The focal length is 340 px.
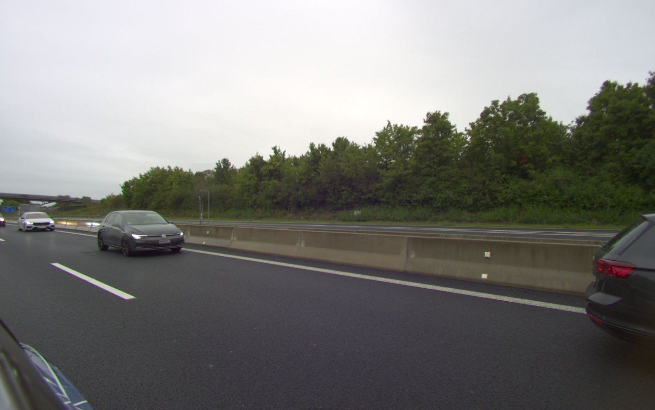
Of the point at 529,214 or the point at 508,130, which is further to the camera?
the point at 508,130

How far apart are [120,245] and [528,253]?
453 inches

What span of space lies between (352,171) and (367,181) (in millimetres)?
2732

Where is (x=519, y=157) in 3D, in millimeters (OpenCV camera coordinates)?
(19581, -4439, 33760)

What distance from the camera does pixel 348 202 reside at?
4183cm

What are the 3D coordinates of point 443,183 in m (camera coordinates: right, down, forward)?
(12.65, -2.09, 35.54)

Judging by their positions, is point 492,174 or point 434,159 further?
point 434,159

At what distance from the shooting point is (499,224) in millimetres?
29666

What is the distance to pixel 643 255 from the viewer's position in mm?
2938

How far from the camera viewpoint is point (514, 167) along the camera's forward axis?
34.3 meters

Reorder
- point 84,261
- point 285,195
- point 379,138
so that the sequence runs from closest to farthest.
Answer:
point 84,261 → point 379,138 → point 285,195

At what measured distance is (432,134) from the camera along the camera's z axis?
3743 cm

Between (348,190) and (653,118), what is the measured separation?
27214 mm

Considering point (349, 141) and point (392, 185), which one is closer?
point (392, 185)

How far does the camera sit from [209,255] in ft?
36.1

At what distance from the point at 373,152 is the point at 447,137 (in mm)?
8654

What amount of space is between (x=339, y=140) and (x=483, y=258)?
140 feet

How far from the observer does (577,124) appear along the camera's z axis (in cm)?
3166

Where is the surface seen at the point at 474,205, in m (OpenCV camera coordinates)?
(14.95, 0.17, 33.41)

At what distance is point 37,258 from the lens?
10.9 metres

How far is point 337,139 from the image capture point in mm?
48364

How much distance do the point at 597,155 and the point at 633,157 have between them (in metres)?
2.50

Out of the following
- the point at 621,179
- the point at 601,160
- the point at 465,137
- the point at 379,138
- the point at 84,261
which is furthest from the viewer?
the point at 379,138
